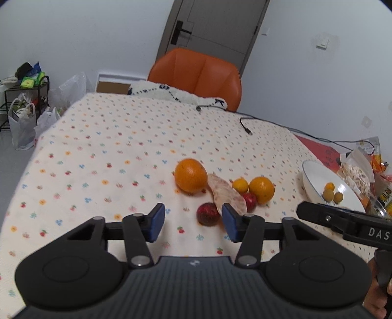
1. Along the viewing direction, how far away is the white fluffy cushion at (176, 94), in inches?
Maybe 32 inches.
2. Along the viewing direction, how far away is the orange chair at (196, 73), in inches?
Maybe 34 inches.
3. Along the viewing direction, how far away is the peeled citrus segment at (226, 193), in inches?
Maybe 8 inches.
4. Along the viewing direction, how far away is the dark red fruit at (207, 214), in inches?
Maybe 7 inches.
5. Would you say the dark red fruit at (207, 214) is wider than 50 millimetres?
no
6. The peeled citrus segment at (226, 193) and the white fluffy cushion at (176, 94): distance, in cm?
Somewhere around 70 centimetres.
